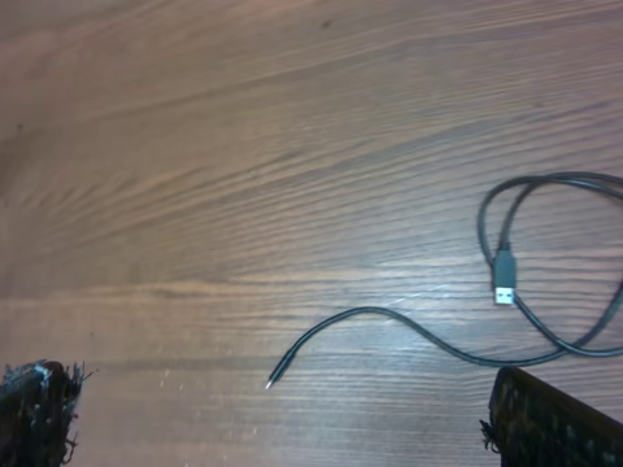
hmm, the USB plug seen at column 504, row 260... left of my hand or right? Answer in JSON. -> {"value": "right"}
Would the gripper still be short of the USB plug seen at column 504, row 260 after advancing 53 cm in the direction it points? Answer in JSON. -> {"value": false}
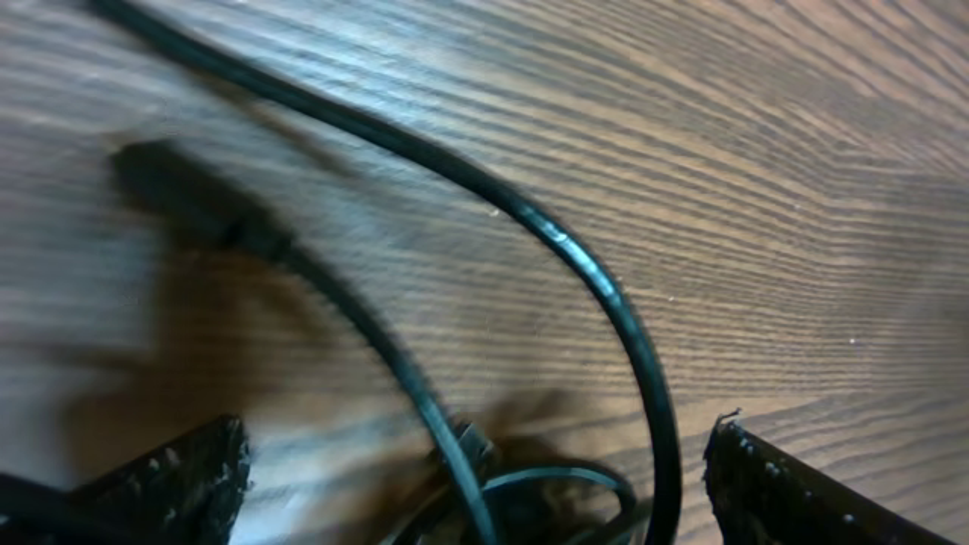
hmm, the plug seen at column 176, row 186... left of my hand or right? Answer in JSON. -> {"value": "left"}
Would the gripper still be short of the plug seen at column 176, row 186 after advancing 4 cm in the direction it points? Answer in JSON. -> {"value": false}
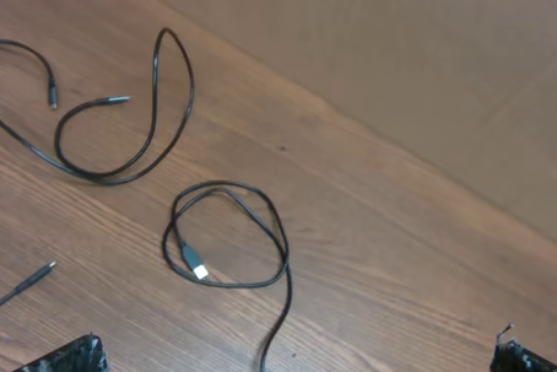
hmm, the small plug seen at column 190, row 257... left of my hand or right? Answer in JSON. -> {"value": "left"}
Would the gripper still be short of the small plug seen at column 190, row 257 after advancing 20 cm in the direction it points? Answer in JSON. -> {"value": true}
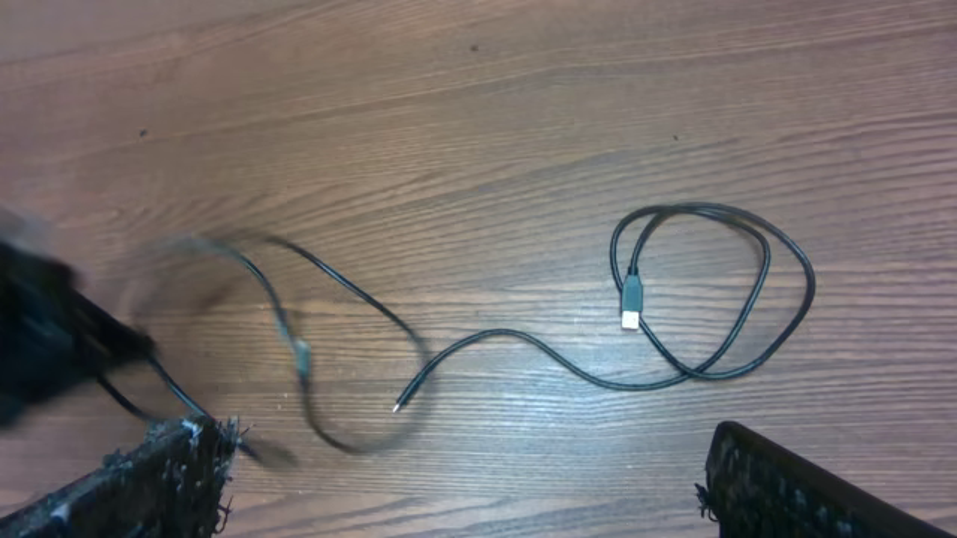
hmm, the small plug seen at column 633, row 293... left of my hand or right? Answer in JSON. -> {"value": "right"}
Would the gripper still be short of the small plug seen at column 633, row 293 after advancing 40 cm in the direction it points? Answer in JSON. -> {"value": false}
